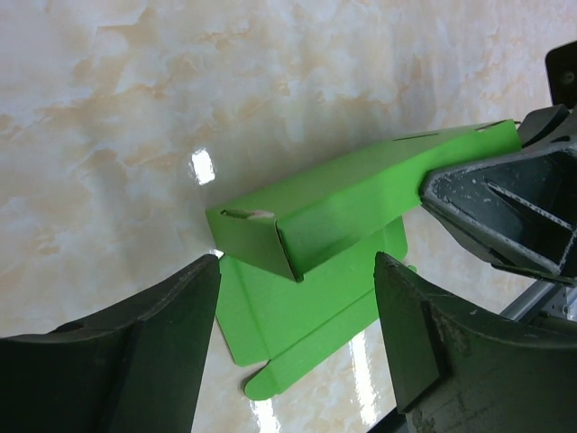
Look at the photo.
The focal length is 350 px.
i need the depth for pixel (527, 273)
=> ~18.8 centimeters
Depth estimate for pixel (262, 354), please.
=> ~21.9 centimeters
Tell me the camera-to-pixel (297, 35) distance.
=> ~21.5 centimeters
